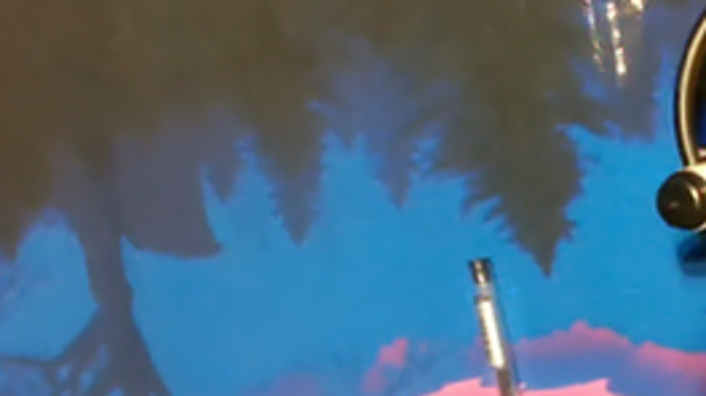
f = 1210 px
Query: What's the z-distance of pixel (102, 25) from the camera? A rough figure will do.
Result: 46cm
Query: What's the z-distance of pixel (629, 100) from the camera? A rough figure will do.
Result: 41cm
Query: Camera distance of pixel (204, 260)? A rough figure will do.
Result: 45cm
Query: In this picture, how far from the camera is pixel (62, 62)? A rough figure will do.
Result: 46cm
